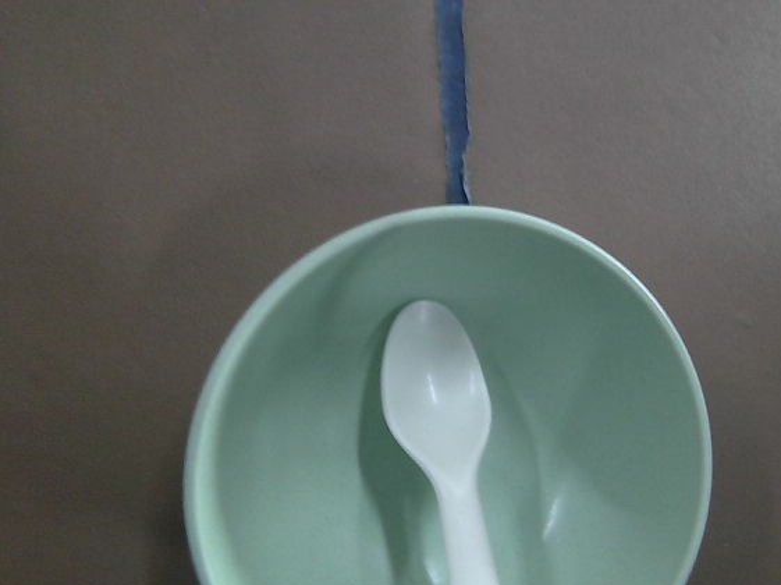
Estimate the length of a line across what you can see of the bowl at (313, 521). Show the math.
Actual span ≈ 13.3 cm
Edge pixels: (190, 437), (709, 437)
Span in the image = 709 − 190 = 519 px
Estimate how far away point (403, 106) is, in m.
0.210
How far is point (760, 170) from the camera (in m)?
0.241
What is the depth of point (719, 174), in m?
0.237
